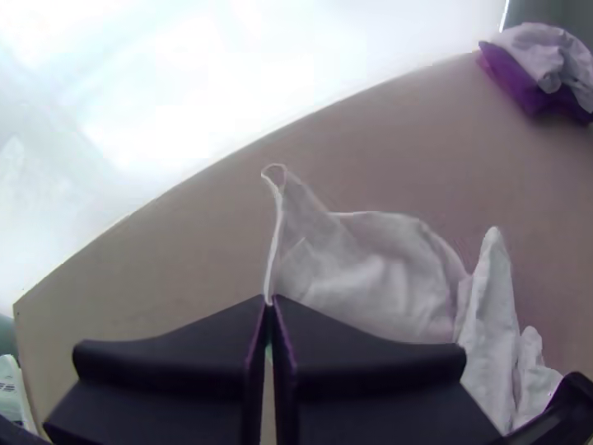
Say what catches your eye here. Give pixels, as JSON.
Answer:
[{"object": "t-shirt", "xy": [379, 272]}]

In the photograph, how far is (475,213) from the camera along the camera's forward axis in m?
0.279

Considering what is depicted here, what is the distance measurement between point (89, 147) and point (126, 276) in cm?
29.4

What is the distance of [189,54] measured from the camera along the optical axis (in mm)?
402

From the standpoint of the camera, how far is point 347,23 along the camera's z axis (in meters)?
0.485

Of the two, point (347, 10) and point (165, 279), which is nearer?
point (165, 279)

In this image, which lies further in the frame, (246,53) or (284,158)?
(246,53)

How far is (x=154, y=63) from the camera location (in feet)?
1.244

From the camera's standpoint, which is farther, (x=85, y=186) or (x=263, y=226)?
(x=85, y=186)

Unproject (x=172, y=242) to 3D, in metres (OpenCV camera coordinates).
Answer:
(-0.144, 0.023, 0.308)

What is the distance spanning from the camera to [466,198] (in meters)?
0.289

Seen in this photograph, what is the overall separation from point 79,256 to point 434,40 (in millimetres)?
909

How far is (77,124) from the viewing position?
14.30 inches

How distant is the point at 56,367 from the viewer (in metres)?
0.247

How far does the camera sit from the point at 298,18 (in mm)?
441

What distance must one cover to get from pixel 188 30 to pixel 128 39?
0.329 feet

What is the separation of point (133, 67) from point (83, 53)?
95mm

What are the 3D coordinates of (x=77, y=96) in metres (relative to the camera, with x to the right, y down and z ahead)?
(-0.353, -0.214, 0.329)
